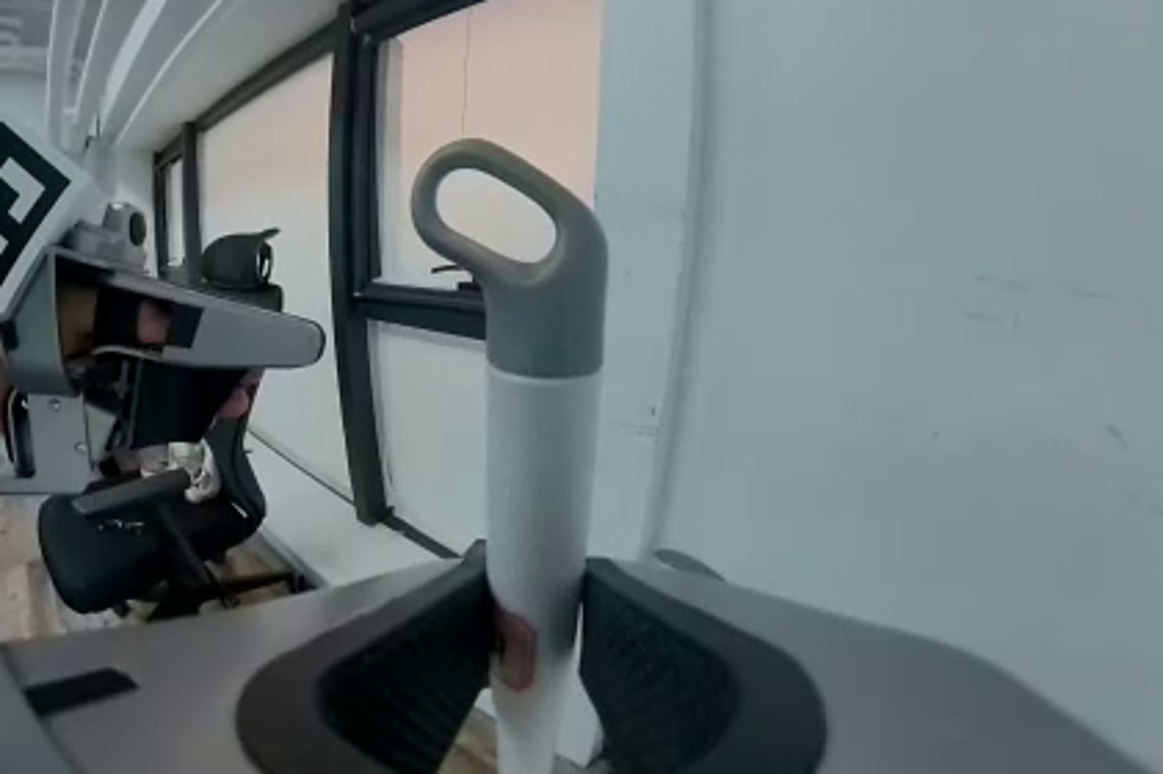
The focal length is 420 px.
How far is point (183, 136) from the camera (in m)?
1.82
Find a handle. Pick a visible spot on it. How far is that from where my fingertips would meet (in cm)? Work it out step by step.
Where the fingertips would meet: pixel (507, 546), depth ~ 10.7 cm
Handle: pixel (542, 310), depth ~ 7.9 cm
Ahead = object depth - fingertip depth = 7.9 - 10.7 = -2.8 cm
Right of the fingertips ~ 0.9 cm
Down from the fingertips ~ -6.0 cm
Distance = sqrt(ahead**2 + right**2 + down**2) = sqrt((-2.8)**2 + 0.9**2 + (-6.0)**2) = 6.7 cm
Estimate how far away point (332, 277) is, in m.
1.19
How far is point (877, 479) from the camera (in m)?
0.38
